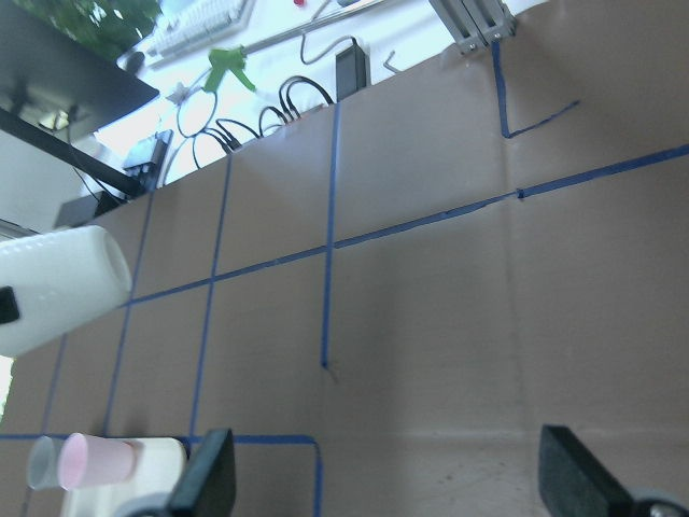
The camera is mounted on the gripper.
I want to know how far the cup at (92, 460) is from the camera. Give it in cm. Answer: Somewhere near 70.9 cm.
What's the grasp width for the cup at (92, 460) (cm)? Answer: Approximately 6.5 cm.
